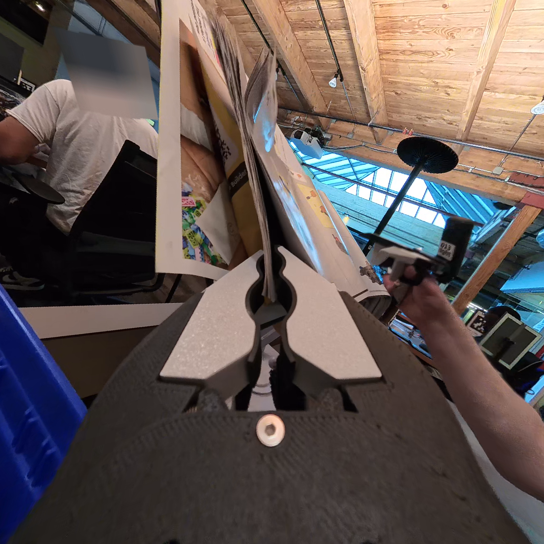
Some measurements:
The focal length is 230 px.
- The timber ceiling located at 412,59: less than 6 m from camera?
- yes
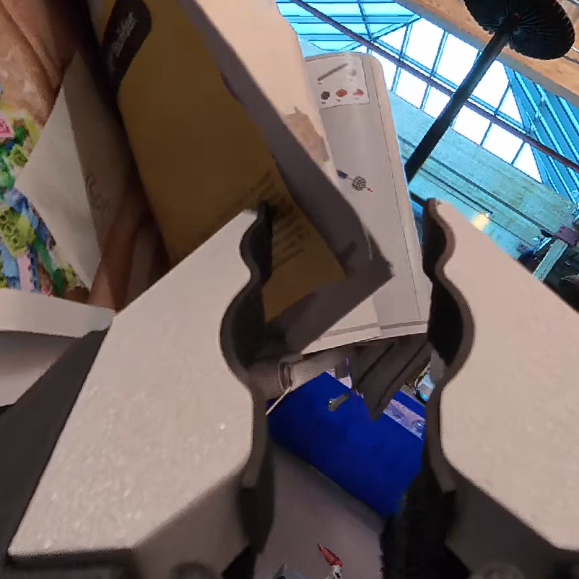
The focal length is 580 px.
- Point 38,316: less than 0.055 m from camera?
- no
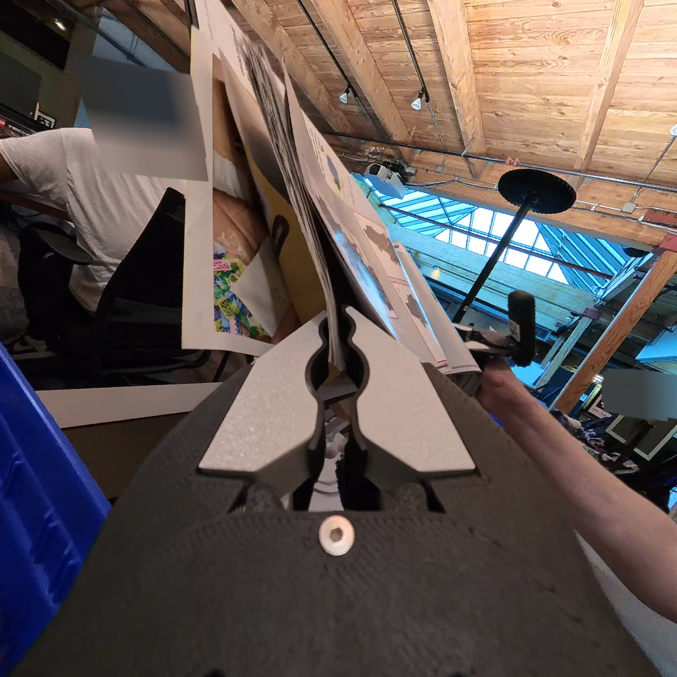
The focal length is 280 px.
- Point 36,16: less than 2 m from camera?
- no
